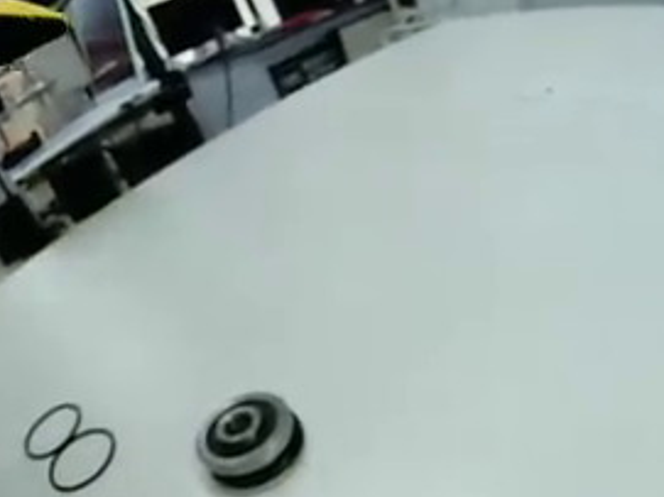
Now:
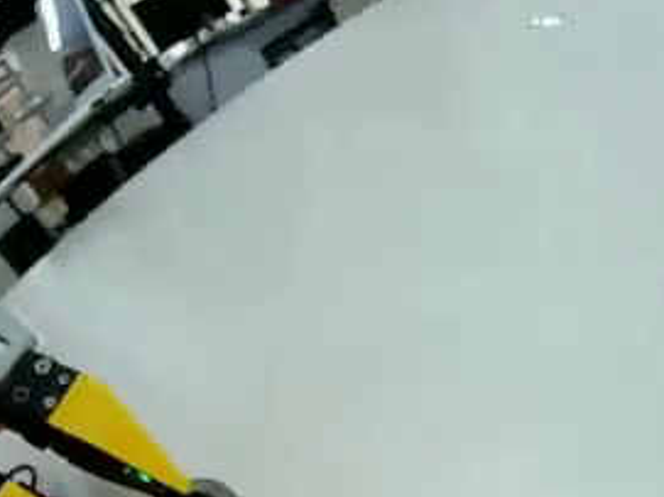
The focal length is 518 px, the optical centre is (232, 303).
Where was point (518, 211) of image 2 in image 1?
[489, 243]
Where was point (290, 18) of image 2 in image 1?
[300, 41]
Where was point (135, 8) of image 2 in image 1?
[151, 10]
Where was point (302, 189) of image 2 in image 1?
[317, 207]
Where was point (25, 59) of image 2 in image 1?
hidden
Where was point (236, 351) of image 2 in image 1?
[264, 324]
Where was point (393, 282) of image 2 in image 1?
[391, 284]
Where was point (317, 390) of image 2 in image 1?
[332, 353]
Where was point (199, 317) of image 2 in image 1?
[230, 298]
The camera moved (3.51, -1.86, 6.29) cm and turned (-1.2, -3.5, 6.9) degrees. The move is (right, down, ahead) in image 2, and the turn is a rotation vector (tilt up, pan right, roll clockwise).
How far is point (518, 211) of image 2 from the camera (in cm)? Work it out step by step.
Same point in image 1: (489, 243)
Lens distortion: too large to triangulate
Depth ≈ 18.8 cm
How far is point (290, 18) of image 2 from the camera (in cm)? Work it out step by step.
Same point in image 1: (300, 41)
Lens distortion: too large to triangulate
Depth ≈ 197.2 cm
